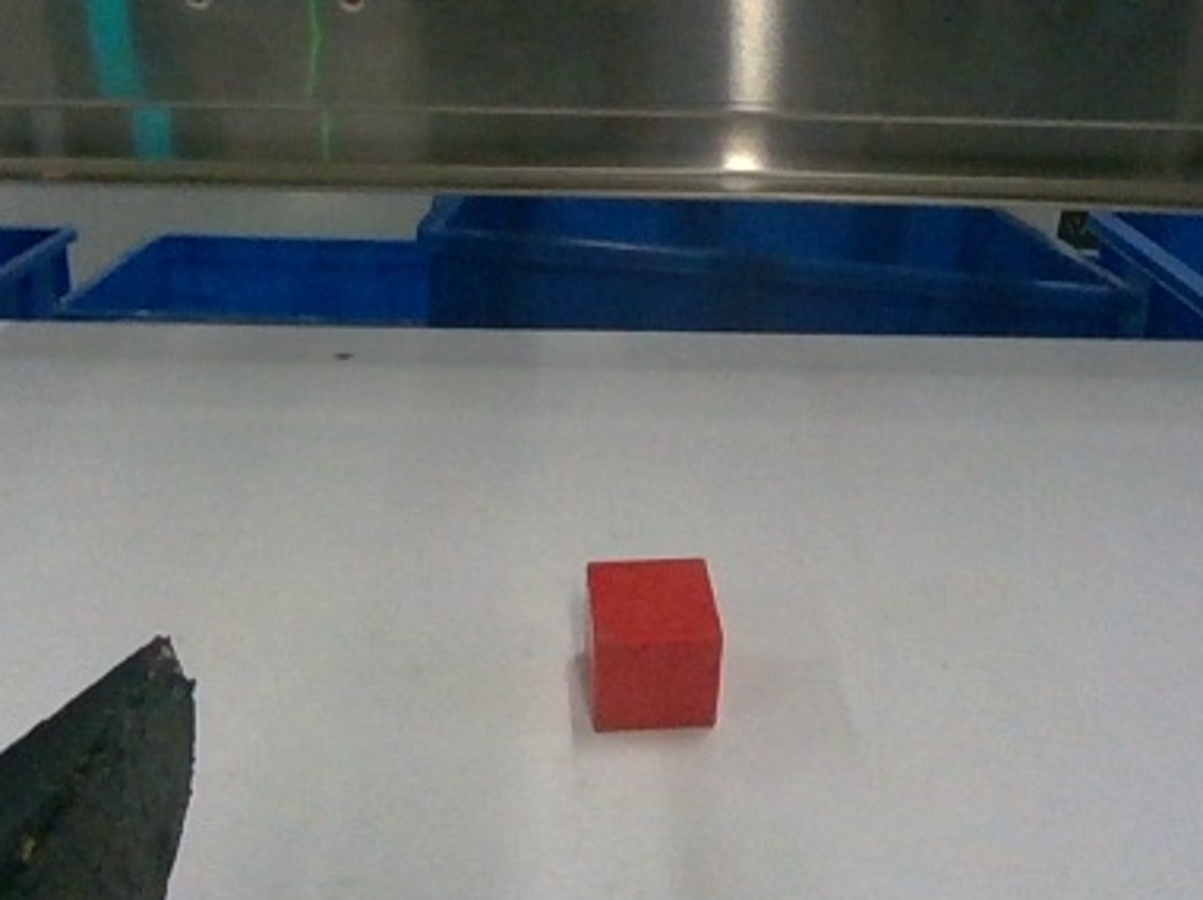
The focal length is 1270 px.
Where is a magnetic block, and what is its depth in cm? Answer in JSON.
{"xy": [648, 642], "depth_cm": 34.9}
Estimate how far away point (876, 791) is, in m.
0.348
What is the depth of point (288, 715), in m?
0.368
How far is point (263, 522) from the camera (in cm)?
44.8
